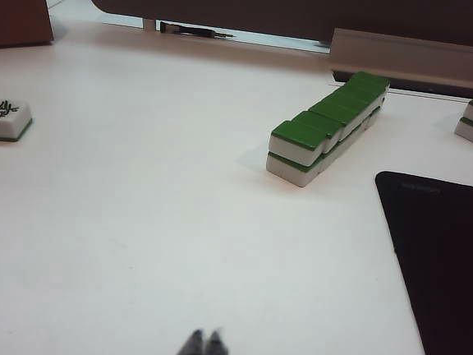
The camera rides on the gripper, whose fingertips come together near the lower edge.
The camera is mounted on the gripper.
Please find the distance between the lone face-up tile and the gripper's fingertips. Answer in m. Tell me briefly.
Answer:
Around 0.340 metres, I'd say.
